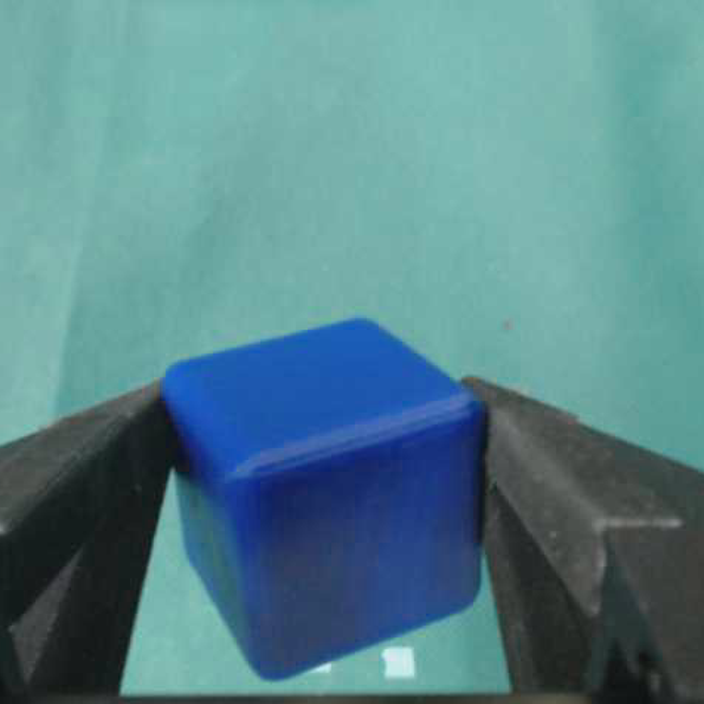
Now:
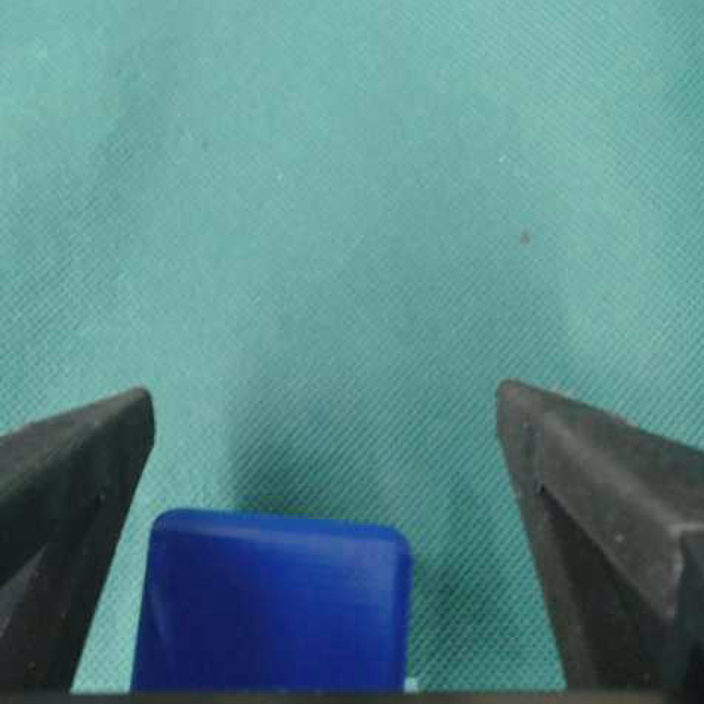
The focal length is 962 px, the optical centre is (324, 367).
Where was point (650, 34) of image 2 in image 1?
[606, 181]
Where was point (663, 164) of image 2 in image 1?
[611, 278]
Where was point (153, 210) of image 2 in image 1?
[228, 286]
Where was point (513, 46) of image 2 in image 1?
[505, 182]
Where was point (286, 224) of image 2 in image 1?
[328, 303]
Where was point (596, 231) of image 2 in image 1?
[559, 324]
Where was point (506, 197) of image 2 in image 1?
[494, 294]
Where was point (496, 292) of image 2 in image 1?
[483, 364]
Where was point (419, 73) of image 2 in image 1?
[433, 197]
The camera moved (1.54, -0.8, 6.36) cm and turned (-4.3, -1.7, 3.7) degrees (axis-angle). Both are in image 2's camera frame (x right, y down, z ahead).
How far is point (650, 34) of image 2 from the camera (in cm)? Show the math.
In image 1: (606, 181)
Lens distortion: small
Without the rotation = (606, 181) rotated by (4.3, 1.7, -3.7) degrees = (627, 83)
Disparity in y = 83 - 34 = 49 px
Pixels from centre = 83 - 367 = -284 px
Depth = (focal length * move down - pixels from centre * move ahead) / disparity = (962 * (-0.8) - (-284) * 6.36) / 49 = (-769.6 - (-1806.24)) / 49 = 1036.64 / 49 = 21.2 cm
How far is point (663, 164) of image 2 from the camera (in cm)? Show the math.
In image 1: (611, 278)
Lens distortion: small
Without the rotation = (611, 278) rotated by (4.3, 1.7, -3.7) degrees = (637, 184)
Disparity in x = 637 - 663 = -26 px
Pixels from centre = 637 - 324 = 313 px
Depth = (focal length * move right - pixels from centre * move ahead) / disparity = (962 * 1.54 - 313 * 6.36) / (-26) = (1481.48 - 1990.68) / (-26) = -509.2 / (-26) = 19.6 cm
